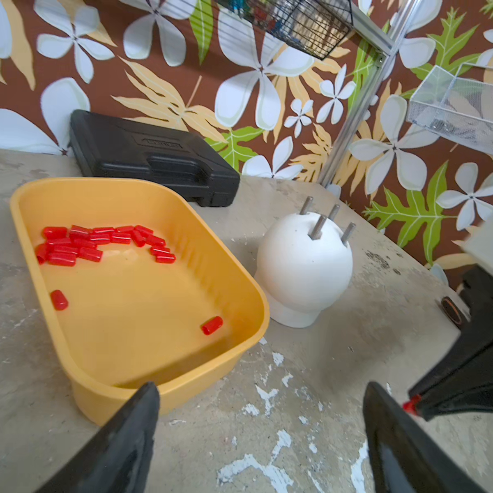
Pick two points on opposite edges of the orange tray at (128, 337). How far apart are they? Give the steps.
Physical size ≈ 16.0 cm
Edge pixels: (44, 315), (230, 252)
Apparent size = √((230 − 44)² + (315 − 252)²) = 196 px
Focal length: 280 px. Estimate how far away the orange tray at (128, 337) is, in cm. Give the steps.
Depth = focal length × physical size / apparent size = 280 × 16.0 / 196 = 22.9 cm
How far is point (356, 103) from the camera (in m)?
0.831
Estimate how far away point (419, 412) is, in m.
0.179
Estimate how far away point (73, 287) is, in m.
0.264
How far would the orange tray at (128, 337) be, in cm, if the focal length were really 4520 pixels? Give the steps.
Depth = focal length × physical size / apparent size = 4520 × 16.0 / 196 = 369.0 cm
